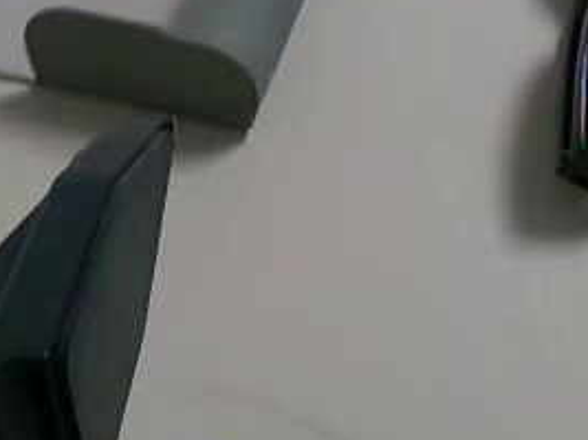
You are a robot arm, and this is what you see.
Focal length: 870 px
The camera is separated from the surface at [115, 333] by 0.100 metres.
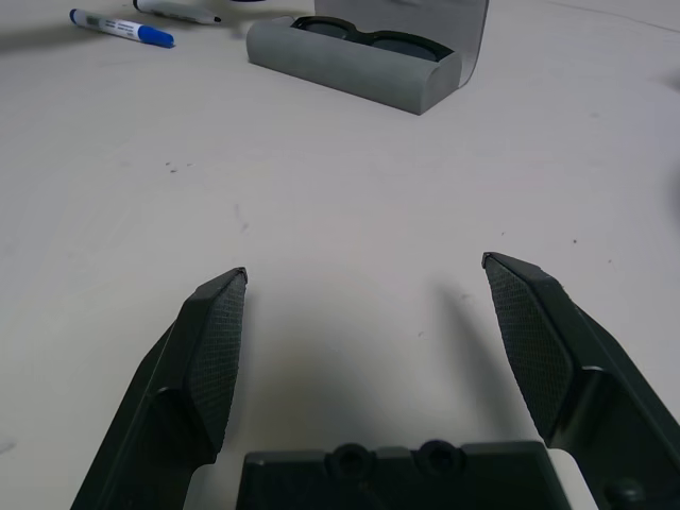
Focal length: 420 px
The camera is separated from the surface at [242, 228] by 0.197 metres.
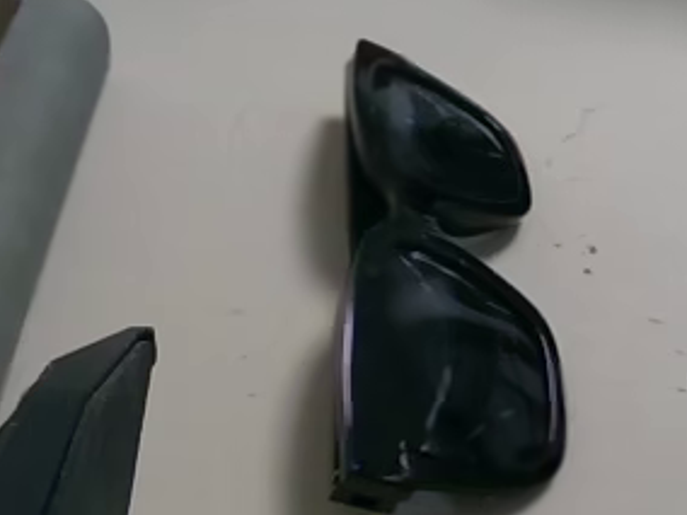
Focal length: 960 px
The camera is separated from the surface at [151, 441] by 0.227 metres.
